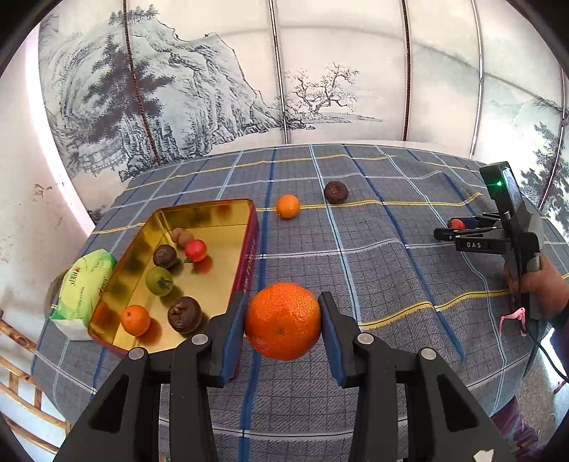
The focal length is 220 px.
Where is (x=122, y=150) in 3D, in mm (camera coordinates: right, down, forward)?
(-609, -348, 612)

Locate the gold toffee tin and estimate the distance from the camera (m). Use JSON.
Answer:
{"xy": [221, 208], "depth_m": 0.316}

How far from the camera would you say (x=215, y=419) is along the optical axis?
5.09 inches

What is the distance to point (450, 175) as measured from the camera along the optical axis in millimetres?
436

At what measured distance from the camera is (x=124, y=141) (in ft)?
1.944

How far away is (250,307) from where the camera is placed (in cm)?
10.0

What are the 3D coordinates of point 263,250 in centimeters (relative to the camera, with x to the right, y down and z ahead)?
(-2.6, 1.1, 29.7)

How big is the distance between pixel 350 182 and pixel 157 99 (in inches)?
26.85

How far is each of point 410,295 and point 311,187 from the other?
0.280m

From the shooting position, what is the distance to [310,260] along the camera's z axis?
0.276 m

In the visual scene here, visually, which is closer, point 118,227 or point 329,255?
point 329,255

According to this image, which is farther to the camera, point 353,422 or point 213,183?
point 213,183

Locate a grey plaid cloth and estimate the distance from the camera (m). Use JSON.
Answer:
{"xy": [373, 270], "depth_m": 0.251}

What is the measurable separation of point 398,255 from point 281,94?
25.98 inches

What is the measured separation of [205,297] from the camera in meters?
0.246

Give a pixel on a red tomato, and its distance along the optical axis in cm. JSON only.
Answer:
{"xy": [196, 250], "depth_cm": 27.4}

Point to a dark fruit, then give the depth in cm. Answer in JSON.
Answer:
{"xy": [184, 315], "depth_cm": 20.1}

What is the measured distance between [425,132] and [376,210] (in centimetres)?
70.5

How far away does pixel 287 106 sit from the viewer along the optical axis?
0.659 metres

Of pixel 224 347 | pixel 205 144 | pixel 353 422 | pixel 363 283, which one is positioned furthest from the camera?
pixel 205 144

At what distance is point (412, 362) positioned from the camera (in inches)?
2.41
